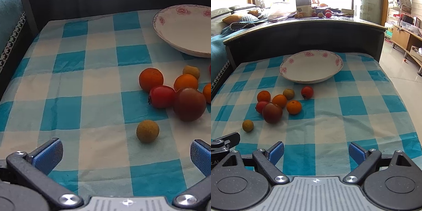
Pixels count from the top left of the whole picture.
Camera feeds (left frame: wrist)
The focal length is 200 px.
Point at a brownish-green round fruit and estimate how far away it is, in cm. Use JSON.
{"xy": [147, 131], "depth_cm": 21.7}
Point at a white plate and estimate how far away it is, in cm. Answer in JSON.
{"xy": [200, 32], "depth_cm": 36.5}
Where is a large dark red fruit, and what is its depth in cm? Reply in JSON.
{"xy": [190, 104], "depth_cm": 22.4}
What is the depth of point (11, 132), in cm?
23.5
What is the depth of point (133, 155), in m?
0.21
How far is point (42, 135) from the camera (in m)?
0.23
